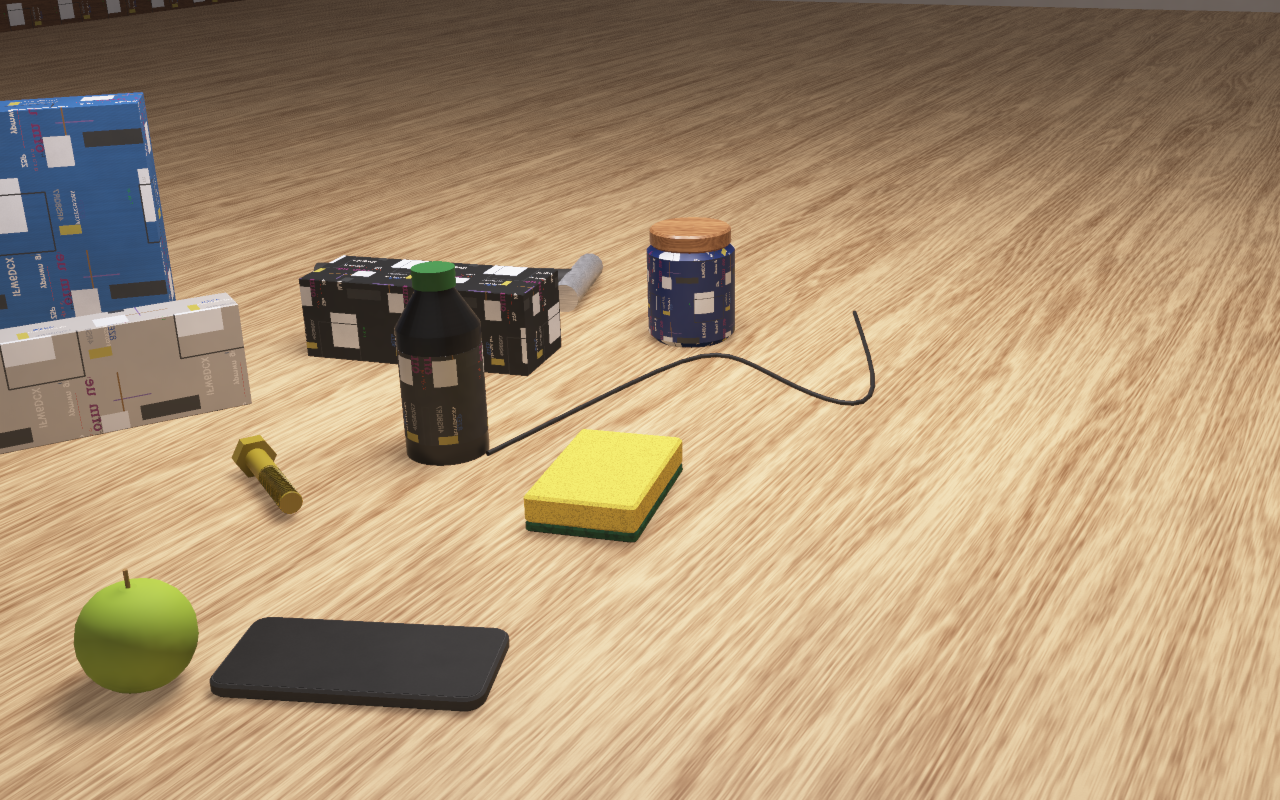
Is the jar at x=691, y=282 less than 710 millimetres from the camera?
no
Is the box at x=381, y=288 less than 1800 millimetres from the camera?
yes
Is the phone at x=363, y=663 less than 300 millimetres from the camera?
no
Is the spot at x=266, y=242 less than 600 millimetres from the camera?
no
